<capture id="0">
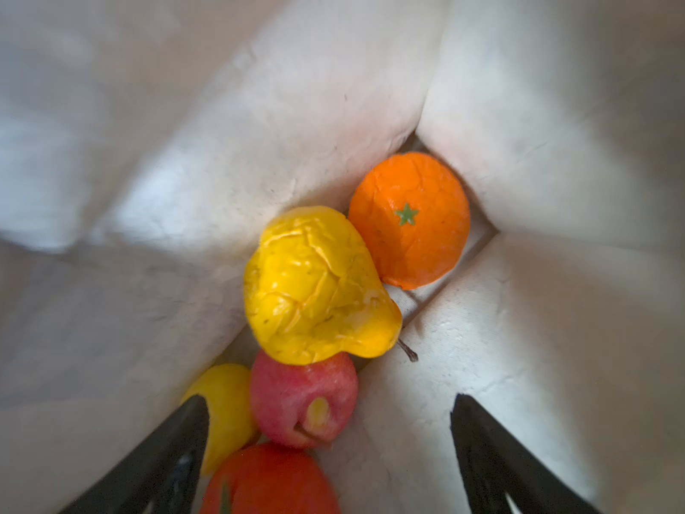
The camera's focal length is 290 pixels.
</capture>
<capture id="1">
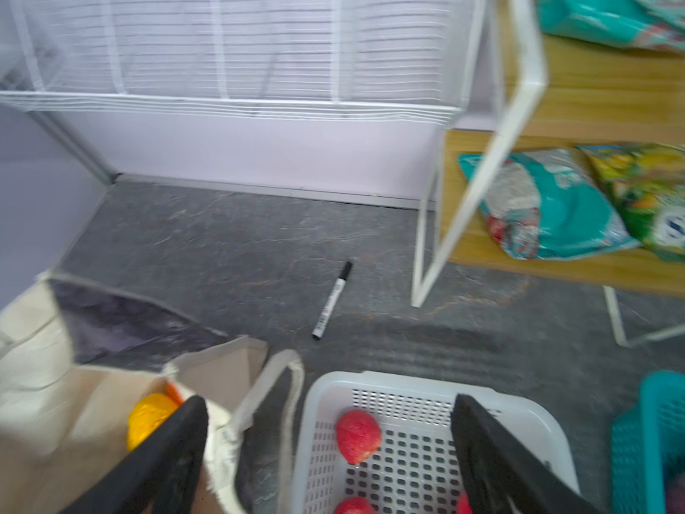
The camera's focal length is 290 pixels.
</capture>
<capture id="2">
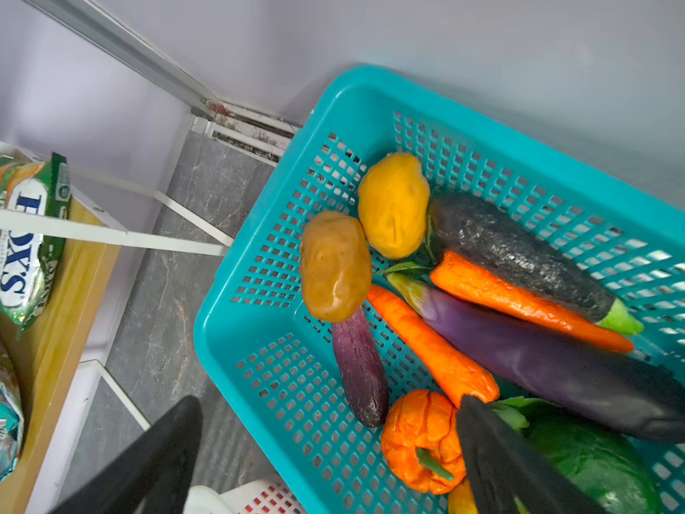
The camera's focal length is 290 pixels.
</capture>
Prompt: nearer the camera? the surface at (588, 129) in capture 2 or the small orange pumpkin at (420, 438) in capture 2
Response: The surface at (588, 129) in capture 2 is closest.

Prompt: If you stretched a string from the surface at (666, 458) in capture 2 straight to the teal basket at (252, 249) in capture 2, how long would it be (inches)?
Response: ~12.7 in

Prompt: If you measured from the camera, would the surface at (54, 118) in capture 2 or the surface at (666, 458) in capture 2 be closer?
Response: The surface at (666, 458) in capture 2, by the look of it.

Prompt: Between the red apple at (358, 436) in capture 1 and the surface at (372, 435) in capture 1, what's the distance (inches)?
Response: Close to 0.7 in.

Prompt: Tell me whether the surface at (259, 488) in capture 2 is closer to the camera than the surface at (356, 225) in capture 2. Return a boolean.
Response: False

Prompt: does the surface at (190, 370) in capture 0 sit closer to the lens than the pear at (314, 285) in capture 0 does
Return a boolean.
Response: False

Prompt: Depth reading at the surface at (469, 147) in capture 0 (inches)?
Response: It's roughly 5.6 in from the lens.

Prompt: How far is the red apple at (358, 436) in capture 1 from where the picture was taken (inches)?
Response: I'd estimate 13.7 in.

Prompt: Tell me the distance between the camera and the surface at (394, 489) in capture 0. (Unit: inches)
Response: It's 6.2 in away.

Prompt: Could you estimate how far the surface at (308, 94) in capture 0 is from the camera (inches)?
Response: Estimated at 4.3 in.

